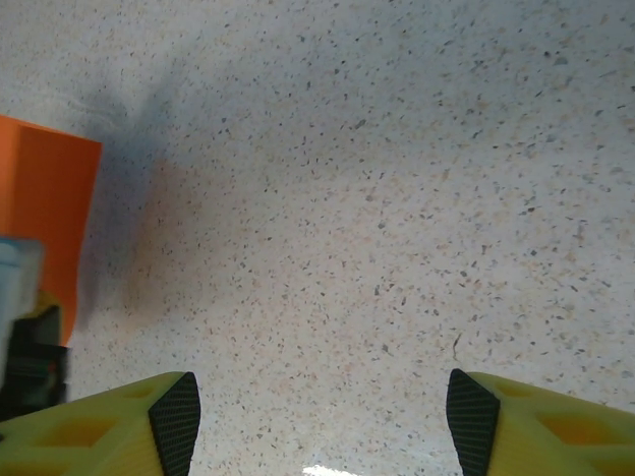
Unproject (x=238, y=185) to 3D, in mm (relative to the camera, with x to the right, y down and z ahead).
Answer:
(-55, -36, 278)

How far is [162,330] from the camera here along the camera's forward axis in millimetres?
312

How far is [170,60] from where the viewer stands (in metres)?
0.319

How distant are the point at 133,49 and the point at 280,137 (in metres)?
0.186

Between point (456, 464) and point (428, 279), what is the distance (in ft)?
0.308

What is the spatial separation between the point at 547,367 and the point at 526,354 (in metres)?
0.010

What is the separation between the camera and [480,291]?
0.642ft

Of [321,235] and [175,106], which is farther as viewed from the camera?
[175,106]

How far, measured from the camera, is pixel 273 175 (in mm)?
263

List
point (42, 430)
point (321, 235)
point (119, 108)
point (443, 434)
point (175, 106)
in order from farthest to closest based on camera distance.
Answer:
point (119, 108), point (175, 106), point (321, 235), point (443, 434), point (42, 430)

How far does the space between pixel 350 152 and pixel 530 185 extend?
0.098 m

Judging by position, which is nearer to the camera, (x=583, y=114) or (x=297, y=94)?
(x=583, y=114)

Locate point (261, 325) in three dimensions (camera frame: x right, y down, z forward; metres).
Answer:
(-0.037, 0.058, 0.263)

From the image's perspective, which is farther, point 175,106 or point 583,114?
point 175,106

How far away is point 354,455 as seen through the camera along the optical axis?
0.225m

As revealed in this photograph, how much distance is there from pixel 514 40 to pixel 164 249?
0.270 m

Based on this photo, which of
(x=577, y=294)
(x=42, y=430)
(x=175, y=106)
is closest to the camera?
(x=42, y=430)

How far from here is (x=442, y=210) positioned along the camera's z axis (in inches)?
8.15

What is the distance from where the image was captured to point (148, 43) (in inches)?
13.19

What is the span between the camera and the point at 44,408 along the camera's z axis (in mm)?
212

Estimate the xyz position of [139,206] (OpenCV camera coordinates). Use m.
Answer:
(-0.148, -0.026, 0.332)

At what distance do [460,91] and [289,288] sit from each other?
149 millimetres

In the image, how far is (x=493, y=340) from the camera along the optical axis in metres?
0.192
